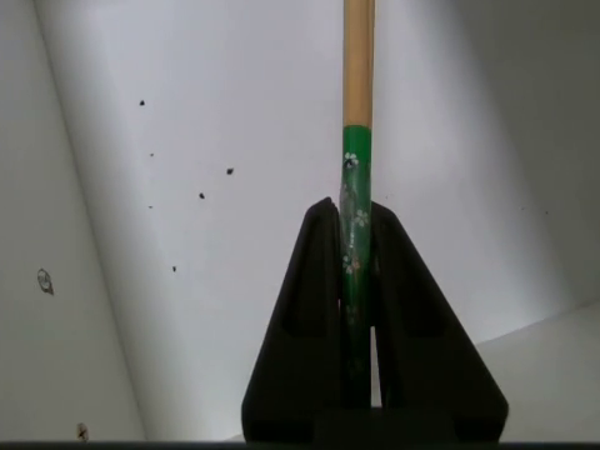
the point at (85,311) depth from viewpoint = 19.5 cm
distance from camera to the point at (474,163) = 23.4 cm
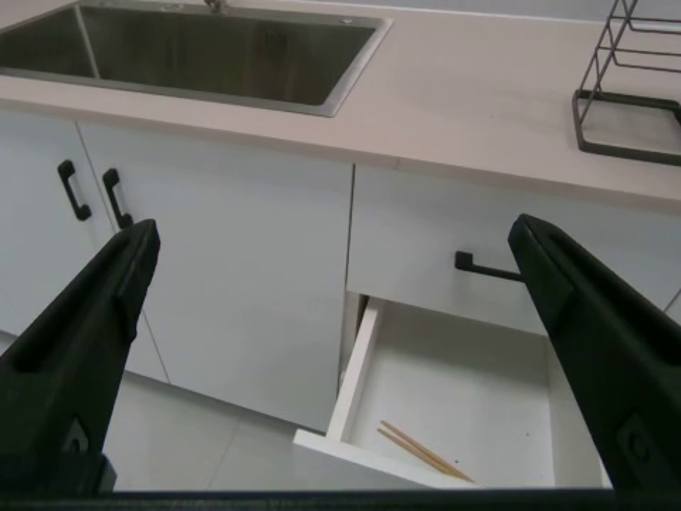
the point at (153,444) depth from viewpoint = 93.8 cm
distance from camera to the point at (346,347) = 73.3 cm
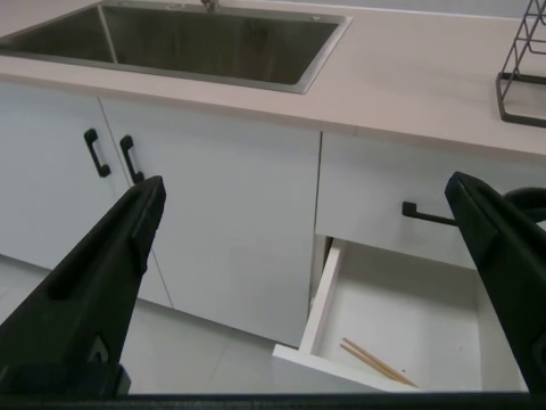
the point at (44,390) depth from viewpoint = 6.7 cm
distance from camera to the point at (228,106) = 52.5 cm
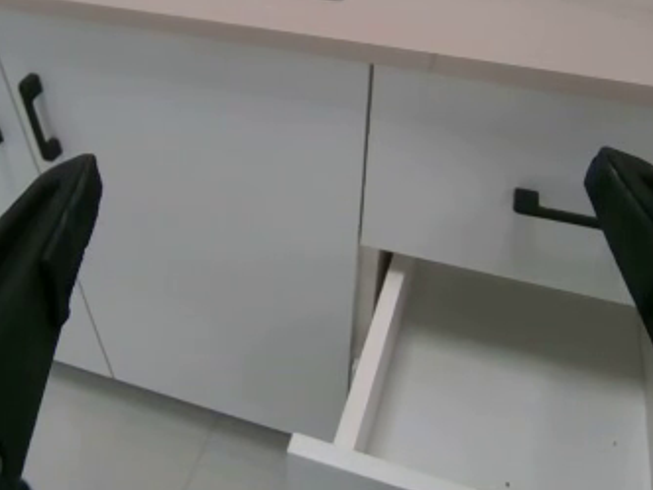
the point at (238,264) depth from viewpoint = 71.3 cm
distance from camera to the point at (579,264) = 58.9 cm
